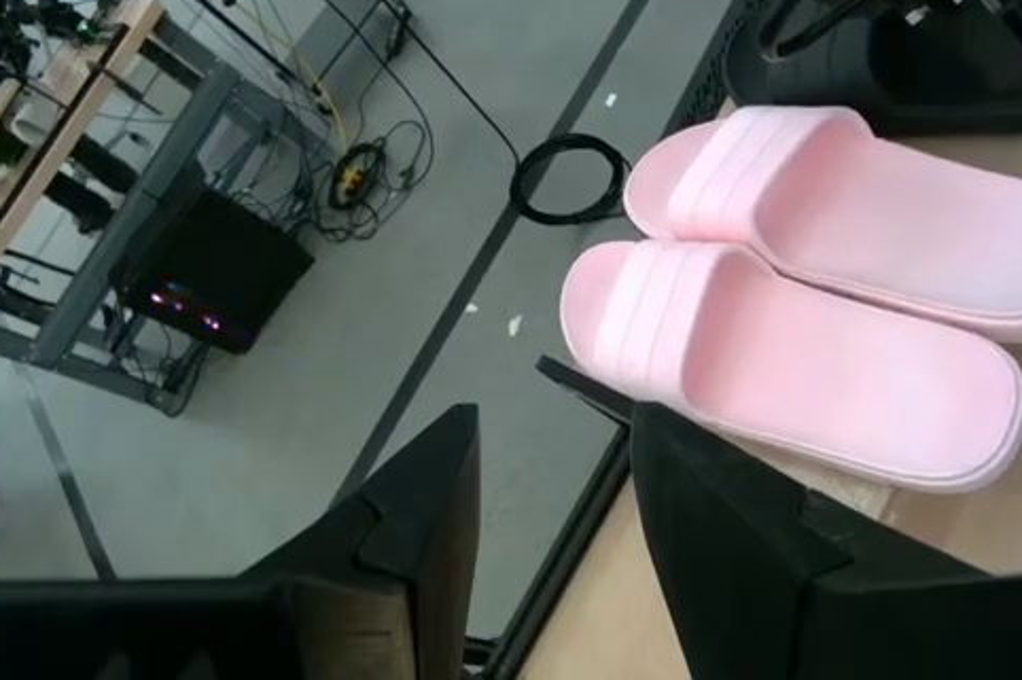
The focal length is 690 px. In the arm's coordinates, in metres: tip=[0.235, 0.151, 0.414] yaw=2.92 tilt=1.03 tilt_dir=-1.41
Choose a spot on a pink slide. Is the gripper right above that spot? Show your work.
Pink slide: pixel (970, 246)
Where the gripper would land: (824, 620)
Error right in the picture ≈ 0.104 m
Error up in the picture ≈ 0.152 m
Picture right, in the arm's axes = (cos(yaw), sin(yaw)) = (cos(2.92), sin(2.92)) = (-0.976, 0.220)
Picture up, in the arm's axes = (-sin(yaw), cos(yaw)) = (-0.220, -0.976)
Move = error right · picture right + error up · picture up = 0.104 · (-0.976, 0.220) + 0.152 · (-0.220, -0.976) = (-0.135, -0.125) m
Target = tip + move = (0.235, 0.151) + (-0.135, -0.125) = (0.100, 0.026) m
Distance to move = √((-0.135)² + (-0.125)²) = 0.184 m
Lined up (within 0.02 m)? 0.184 ≥ 0.02, so no
